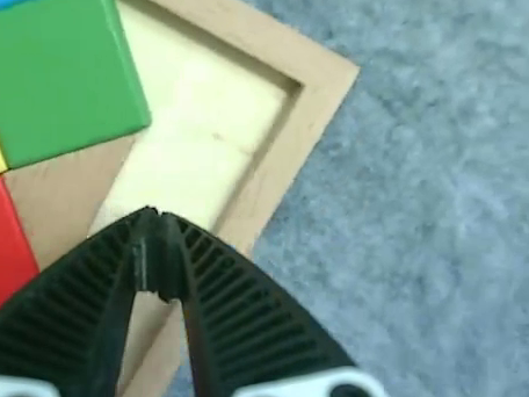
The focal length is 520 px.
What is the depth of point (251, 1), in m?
0.123
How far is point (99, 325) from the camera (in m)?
0.088
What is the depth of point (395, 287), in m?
0.137
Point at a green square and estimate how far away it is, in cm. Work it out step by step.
Location: (49, 57)
Edges: (31, 0), (79, 147)
Apparent size = sqrt((79 - 31)**2 + (147 - 0)**2) = 155 px
Real size ~ 3.5 cm
Depth = focal length * real size / apparent size = 520 * 3.5 / 155 = 11.7 cm
